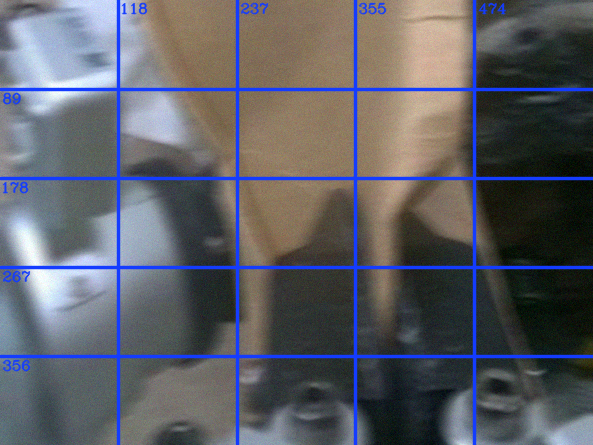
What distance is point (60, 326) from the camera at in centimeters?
29.7 cm

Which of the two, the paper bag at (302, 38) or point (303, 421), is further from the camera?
The paper bag at (302, 38)

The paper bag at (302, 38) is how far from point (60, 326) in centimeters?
19.4 cm

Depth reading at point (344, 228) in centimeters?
12.5 cm

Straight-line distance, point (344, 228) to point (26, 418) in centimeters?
22.5 cm

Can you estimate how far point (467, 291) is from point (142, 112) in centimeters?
48.6 cm

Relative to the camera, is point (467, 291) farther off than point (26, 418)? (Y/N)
N

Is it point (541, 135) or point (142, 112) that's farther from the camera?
Point (142, 112)

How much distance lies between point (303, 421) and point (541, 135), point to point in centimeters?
30.4 cm

